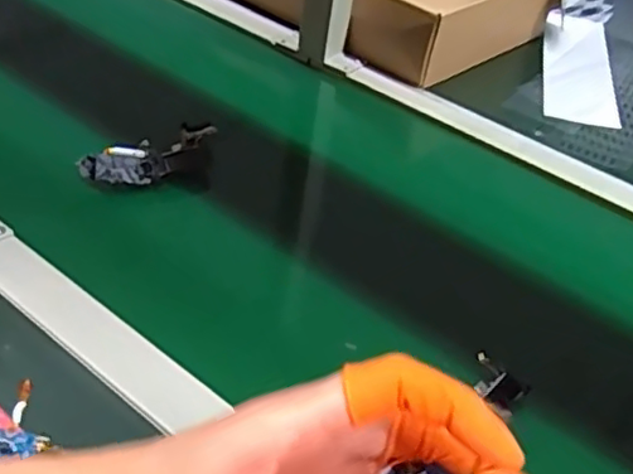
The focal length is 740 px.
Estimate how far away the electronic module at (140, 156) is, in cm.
60.9
